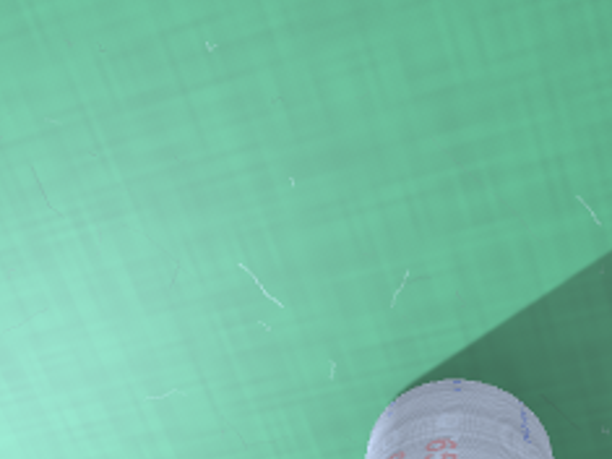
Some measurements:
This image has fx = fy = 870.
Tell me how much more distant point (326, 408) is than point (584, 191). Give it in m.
About 0.046 m.
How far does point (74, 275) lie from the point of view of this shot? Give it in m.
About 0.317 m.
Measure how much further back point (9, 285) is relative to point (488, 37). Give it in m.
About 0.063 m.
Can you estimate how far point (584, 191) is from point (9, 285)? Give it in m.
About 0.205 m.
